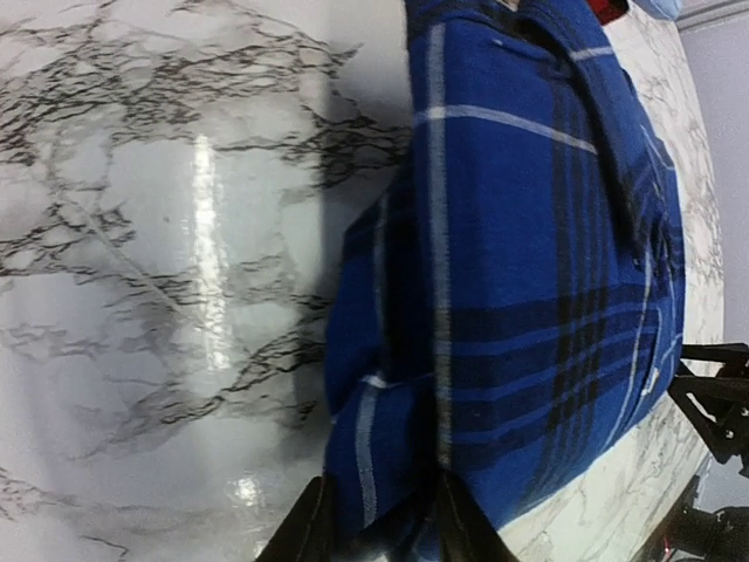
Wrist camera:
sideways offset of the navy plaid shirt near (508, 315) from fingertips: right by 0.028 m
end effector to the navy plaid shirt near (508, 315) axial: 0.014 m
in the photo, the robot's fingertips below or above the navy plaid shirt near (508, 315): below
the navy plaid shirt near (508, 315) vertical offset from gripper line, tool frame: up by 0.045 m
